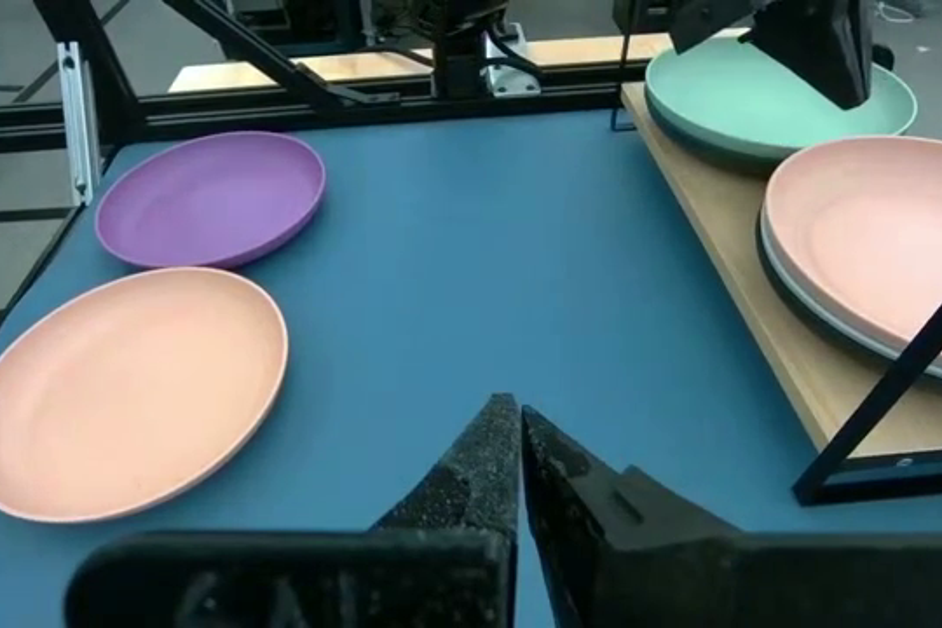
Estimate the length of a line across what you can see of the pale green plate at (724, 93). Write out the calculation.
True size ≈ 18.6 cm
Edge pixels: (647, 79), (905, 129)
Size in pixels = √((905 − 647)² + (129 − 79)²) = 263 px
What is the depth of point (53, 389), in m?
0.365
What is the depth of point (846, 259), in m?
0.345
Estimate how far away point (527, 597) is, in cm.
27.7
